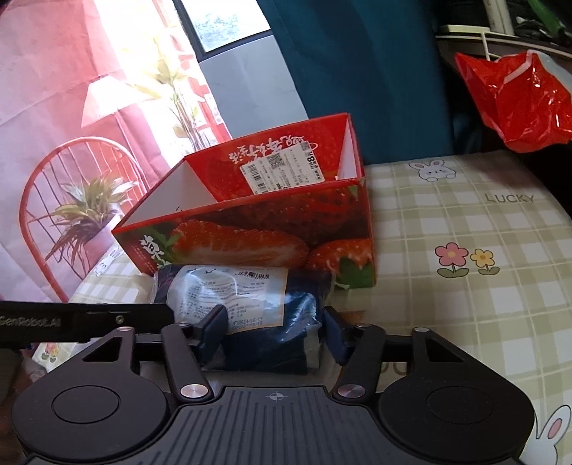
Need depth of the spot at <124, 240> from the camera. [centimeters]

30.4 cm

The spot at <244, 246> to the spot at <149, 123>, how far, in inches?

27.9 in

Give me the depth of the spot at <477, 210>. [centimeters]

28.5 cm

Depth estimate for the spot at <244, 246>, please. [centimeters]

26.5 cm

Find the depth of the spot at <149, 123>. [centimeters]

71.7 cm

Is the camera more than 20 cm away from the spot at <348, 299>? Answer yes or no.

yes

